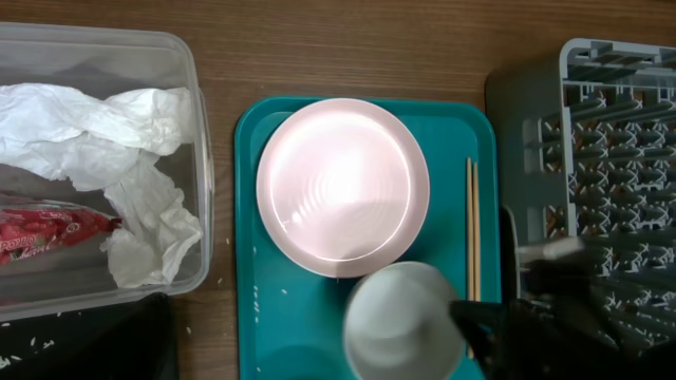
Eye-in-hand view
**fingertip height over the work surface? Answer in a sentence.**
The drop is 27.5cm.

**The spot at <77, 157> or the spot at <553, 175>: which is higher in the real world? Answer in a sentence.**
It's the spot at <553, 175>.

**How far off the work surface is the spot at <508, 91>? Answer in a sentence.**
It's 3.8cm up.

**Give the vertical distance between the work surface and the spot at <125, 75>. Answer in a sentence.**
It's 3.0cm up.

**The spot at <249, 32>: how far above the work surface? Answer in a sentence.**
Its height is 0.0cm.

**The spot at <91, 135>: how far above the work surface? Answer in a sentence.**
It's 3.9cm up.

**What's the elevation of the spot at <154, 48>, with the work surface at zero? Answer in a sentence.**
It's 10.2cm up.

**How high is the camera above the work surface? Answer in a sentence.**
It's 36.8cm up.

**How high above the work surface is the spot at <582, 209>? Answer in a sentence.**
It's 2.1cm up.

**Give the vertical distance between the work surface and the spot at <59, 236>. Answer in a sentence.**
Its height is 7.5cm.

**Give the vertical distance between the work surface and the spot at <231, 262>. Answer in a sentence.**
It's 0.0cm up.

